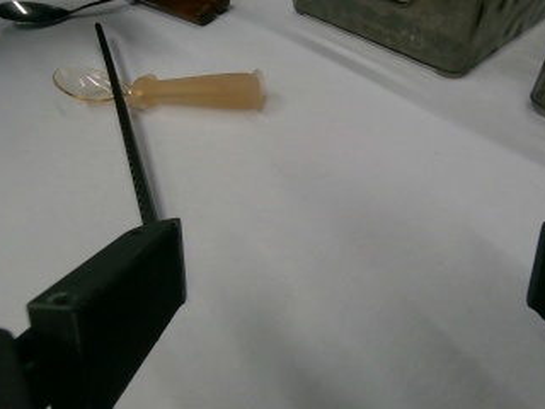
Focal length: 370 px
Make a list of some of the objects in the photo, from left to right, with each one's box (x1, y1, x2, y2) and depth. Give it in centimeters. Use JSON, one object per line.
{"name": "translucent orange spoon", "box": [53, 65, 266, 111], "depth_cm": 20.2}
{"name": "black thin stick", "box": [95, 24, 157, 225], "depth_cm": 16.6}

